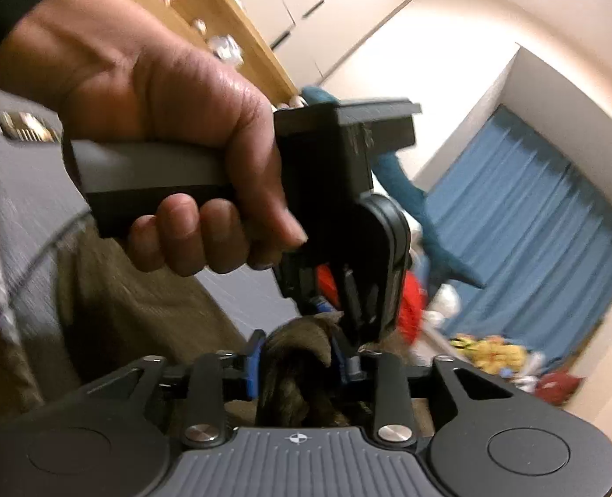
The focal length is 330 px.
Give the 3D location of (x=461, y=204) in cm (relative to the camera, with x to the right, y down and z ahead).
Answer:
(108.5, -31.7, 209.0)

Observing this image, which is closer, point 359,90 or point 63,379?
point 63,379

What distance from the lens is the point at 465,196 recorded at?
209.2 centimetres

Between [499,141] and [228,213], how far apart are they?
259.7cm

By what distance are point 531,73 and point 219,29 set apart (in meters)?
1.970

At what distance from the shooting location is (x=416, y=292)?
1.083 m

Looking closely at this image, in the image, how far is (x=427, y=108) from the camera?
1689mm

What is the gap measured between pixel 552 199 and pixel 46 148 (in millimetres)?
2692

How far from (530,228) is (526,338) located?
0.765 m

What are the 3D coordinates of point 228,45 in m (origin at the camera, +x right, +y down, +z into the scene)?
(-0.315, -0.840, 1.132)

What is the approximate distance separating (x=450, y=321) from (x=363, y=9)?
7.148 ft

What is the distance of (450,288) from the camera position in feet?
5.089

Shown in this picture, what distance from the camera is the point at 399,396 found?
70 millimetres

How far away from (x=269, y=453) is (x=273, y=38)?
6.307 ft

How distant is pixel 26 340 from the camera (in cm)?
16.5

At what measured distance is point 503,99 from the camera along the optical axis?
80.74 inches

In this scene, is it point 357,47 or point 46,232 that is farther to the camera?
point 357,47

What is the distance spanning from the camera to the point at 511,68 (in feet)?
5.612

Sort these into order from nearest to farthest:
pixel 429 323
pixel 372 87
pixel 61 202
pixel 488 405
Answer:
pixel 488 405 < pixel 61 202 < pixel 429 323 < pixel 372 87

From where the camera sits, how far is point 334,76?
191.2cm

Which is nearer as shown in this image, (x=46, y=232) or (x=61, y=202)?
(x=46, y=232)

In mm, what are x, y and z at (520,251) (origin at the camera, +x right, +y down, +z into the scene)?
(1473, 1, 1895)

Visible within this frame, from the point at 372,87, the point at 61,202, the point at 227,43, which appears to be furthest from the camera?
the point at 372,87
